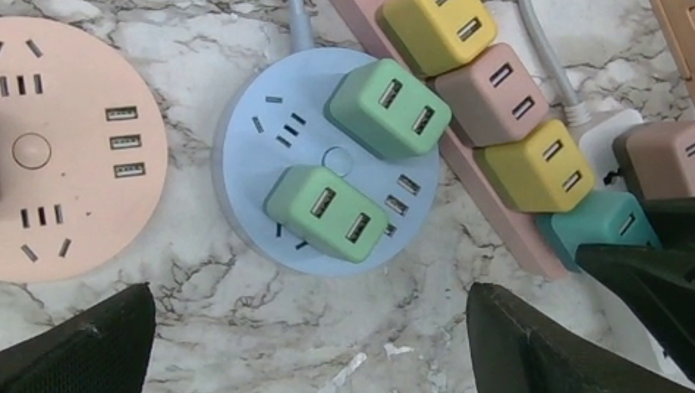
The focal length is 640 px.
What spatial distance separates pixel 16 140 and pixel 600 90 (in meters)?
0.319

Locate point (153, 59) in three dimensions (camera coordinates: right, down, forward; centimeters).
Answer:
(-9.1, -6.4, 29.8)

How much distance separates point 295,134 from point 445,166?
0.323 feet

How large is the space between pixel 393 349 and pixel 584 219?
0.402 ft

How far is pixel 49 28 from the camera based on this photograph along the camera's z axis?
256mm

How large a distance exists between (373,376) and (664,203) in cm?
16.9

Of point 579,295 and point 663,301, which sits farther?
point 579,295

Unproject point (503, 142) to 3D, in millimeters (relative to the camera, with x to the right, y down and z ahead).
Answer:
(71, -24, 290)

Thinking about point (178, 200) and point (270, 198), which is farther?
point (178, 200)

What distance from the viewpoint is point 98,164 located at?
26.4 centimetres

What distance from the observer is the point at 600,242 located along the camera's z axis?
11.51 inches

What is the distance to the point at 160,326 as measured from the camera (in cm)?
30.2

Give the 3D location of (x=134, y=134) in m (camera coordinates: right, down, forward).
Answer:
(-0.090, -0.026, 0.269)

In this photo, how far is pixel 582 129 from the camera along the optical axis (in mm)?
357

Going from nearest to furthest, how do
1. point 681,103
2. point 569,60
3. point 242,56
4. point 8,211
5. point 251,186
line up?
point 8,211
point 251,186
point 242,56
point 569,60
point 681,103

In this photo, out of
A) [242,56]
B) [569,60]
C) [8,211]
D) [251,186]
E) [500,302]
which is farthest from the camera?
[569,60]

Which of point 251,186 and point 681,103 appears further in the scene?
point 681,103

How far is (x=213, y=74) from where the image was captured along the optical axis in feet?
1.012

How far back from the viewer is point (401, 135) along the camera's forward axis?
26.2 centimetres

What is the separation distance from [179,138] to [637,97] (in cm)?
27.9

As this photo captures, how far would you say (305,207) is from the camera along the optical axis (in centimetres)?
24.8

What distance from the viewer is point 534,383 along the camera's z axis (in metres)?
0.101

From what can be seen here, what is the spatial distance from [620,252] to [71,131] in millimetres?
240
